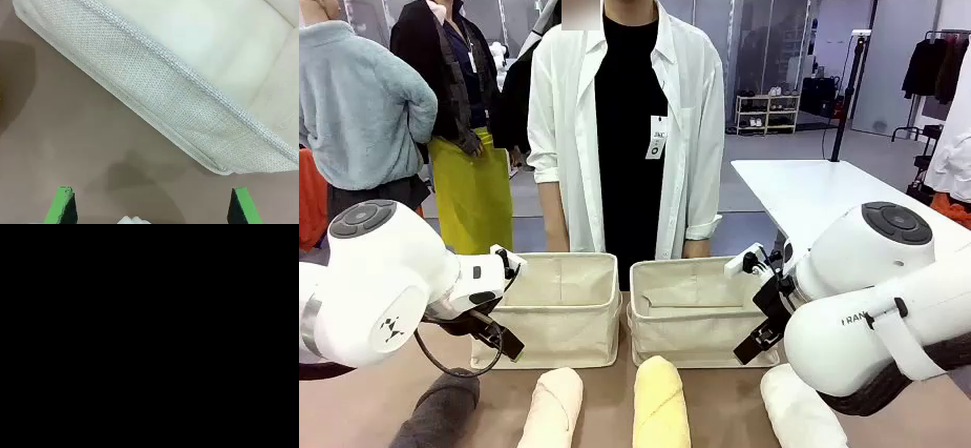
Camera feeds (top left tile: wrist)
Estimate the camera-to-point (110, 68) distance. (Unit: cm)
19 centimeters

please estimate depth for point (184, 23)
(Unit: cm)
27 centimeters

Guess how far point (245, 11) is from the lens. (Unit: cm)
28 centimeters

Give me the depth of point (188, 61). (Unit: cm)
26 centimeters

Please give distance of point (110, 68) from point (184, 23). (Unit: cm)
11 centimeters

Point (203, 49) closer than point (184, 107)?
no

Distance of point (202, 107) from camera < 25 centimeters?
yes

